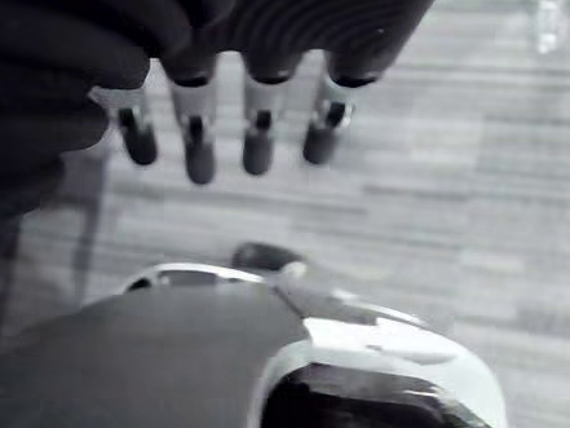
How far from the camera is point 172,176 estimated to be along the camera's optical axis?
1.889 ft

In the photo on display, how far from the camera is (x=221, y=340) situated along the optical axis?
11.5 centimetres

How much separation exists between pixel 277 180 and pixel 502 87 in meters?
0.315

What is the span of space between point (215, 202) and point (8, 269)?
1.208 feet

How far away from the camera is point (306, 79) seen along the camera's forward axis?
0.573 metres

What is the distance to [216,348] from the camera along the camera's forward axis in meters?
0.108

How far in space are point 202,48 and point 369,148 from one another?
1.591ft

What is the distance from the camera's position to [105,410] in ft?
0.238

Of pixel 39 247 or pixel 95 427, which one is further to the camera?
pixel 39 247

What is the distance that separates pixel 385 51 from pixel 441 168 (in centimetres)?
48.6

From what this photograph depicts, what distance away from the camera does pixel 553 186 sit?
540mm

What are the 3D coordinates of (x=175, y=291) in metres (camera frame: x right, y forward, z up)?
(-0.046, 0.158, -0.033)

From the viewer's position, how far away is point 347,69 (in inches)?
4.11

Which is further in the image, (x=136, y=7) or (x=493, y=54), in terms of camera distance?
(x=493, y=54)

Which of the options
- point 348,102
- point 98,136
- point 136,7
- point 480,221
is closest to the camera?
point 136,7

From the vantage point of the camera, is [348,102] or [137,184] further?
[137,184]

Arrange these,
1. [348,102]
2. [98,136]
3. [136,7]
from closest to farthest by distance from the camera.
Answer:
[136,7] → [98,136] → [348,102]

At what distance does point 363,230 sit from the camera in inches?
21.55

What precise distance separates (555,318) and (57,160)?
0.602 m

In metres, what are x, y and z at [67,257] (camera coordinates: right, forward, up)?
(-0.345, 0.580, -0.070)

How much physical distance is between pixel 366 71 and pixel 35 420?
109mm

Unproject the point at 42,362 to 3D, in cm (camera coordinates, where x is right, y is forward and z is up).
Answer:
(-5.7, 8.4, -3.5)

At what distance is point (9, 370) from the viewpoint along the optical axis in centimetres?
8.0
